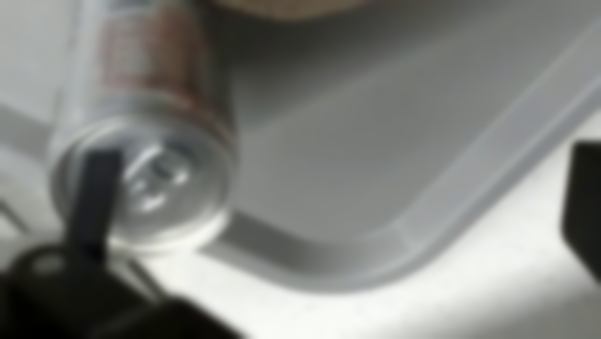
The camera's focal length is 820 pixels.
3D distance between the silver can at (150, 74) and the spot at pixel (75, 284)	127 mm.
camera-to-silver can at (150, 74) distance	226 mm.
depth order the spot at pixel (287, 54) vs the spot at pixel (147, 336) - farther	The spot at pixel (287, 54).
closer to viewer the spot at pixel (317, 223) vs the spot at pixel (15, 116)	The spot at pixel (15, 116).
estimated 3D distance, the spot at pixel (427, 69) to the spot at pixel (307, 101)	51 mm.
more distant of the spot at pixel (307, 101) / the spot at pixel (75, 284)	The spot at pixel (307, 101).
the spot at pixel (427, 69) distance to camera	345 mm.
